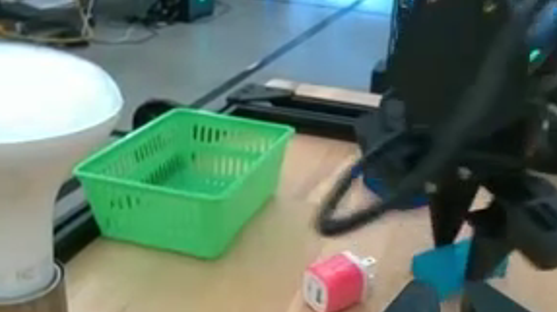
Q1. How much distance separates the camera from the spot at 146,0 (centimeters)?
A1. Around 405.6cm

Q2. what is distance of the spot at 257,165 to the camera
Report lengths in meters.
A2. Around 0.485m

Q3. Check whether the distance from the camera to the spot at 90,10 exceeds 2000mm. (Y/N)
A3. Y

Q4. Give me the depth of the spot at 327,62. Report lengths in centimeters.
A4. Around 340.9cm

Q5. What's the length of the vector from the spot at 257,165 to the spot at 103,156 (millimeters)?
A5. Around 109mm

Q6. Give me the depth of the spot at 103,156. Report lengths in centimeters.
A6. Around 48.3cm

